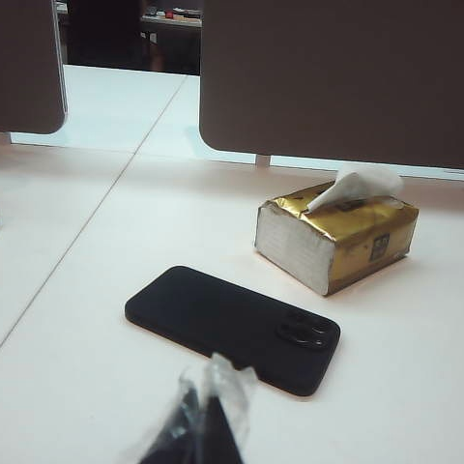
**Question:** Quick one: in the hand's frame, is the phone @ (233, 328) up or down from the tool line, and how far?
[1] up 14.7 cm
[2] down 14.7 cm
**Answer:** 2

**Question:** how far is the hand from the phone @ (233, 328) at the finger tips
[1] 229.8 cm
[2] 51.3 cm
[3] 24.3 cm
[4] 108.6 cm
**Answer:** 3

